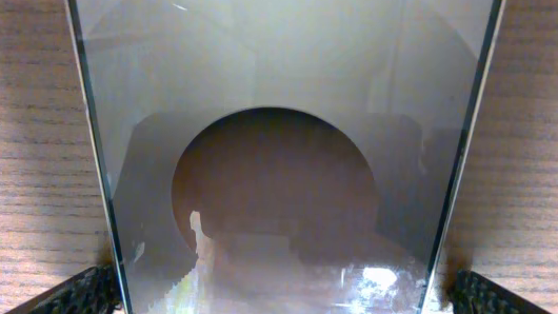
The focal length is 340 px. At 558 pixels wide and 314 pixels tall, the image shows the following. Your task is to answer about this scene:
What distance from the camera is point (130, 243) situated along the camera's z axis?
8.7cm

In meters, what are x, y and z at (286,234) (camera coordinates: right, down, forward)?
(0.002, 0.019, 0.084)

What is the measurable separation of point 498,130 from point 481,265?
1.50 inches

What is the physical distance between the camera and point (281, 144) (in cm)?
7.6

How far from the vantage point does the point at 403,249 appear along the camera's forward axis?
3.34 inches

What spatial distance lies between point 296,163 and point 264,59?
0.024m

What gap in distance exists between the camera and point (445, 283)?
92 mm

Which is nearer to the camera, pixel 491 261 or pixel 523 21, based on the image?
pixel 523 21

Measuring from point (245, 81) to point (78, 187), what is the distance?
5.1 centimetres

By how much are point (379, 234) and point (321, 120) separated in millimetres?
33

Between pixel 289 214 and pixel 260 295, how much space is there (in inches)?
1.03

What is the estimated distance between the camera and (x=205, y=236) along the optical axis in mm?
85

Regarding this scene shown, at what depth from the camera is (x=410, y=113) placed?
0.239 ft

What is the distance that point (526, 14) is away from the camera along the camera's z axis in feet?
0.221

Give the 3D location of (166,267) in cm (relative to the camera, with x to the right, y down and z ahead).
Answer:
(-2.9, 2.9, 8.9)

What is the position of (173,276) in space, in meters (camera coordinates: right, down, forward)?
(-0.028, 0.032, 0.090)

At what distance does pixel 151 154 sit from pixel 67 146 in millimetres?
22

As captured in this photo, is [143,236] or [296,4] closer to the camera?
[296,4]

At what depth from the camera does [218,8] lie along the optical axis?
0.219 ft

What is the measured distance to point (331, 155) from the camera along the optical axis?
0.251 feet
